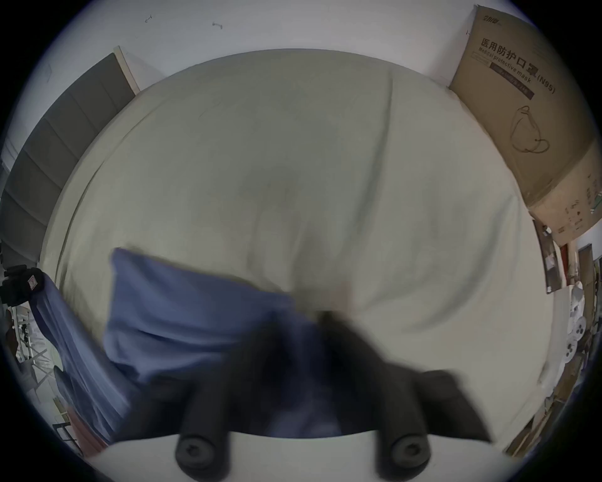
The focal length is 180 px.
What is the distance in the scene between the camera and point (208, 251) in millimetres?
123

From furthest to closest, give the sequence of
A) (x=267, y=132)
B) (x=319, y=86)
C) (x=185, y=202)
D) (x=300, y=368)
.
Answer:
(x=319, y=86)
(x=267, y=132)
(x=185, y=202)
(x=300, y=368)

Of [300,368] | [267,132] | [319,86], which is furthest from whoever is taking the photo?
[319,86]

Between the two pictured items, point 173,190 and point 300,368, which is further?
point 173,190

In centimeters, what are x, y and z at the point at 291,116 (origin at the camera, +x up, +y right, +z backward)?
(14.8, -1.2, -17.9)

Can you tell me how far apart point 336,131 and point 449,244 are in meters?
0.16

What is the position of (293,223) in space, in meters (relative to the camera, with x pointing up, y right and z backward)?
(0.013, -0.006, -0.130)

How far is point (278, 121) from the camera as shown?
0.575ft

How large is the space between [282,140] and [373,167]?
0.09 meters

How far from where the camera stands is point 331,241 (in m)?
0.12

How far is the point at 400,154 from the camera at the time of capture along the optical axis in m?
0.16

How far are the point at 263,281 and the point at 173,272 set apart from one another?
2.87 inches

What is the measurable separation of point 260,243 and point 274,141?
0.361ft

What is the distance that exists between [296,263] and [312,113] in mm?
182

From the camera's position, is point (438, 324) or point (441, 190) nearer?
point (438, 324)

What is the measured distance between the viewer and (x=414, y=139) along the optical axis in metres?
0.17

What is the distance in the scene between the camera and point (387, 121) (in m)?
0.18

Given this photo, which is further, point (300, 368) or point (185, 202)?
point (185, 202)

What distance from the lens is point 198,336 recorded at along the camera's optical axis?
101mm

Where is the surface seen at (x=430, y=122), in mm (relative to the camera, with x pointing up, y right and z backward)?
(193, 211, -194)

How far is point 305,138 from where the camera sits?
16.3 centimetres

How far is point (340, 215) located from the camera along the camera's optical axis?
5.19 inches

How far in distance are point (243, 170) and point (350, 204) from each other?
99mm
